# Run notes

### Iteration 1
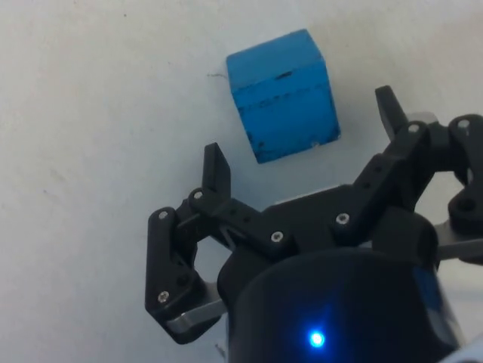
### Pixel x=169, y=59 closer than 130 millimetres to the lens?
no

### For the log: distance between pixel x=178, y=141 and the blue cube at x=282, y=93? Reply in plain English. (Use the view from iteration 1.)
Straight line: 95 millimetres.


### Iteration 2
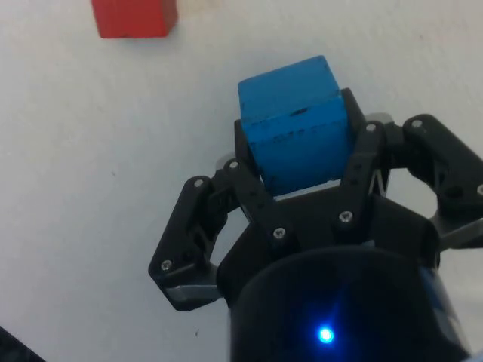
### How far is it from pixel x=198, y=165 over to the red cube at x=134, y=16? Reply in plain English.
Looks like 161 millimetres.

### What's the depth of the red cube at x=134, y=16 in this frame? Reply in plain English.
Approximately 312 millimetres.


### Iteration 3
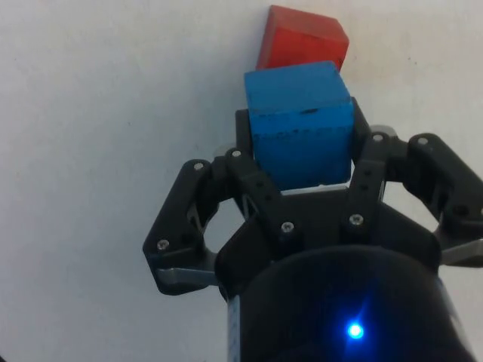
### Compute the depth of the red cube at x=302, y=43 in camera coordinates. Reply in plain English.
288 millimetres from the camera.

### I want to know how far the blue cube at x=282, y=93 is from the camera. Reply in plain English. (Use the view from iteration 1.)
Somewhere near 237 millimetres.

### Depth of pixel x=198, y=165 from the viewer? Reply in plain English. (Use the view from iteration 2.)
Roughly 440 millimetres from the viewpoint.


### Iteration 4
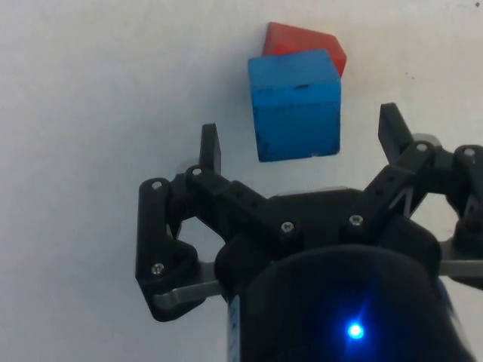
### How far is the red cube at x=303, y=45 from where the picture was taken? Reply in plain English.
Depth: 295 millimetres.

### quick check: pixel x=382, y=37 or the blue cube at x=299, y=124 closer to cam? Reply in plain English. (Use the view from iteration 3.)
The blue cube at x=299, y=124 is closer to the camera.

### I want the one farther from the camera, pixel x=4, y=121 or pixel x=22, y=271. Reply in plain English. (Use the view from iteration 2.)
Pixel x=22, y=271 is further away.

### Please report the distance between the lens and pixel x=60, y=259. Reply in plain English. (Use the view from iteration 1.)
Looks like 357 millimetres.

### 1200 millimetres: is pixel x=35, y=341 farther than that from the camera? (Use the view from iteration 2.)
no

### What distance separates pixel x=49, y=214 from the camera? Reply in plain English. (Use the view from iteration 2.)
It's about 487 millimetres away.

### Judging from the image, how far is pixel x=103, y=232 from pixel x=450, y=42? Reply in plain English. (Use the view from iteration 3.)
About 339 millimetres, straight-line.

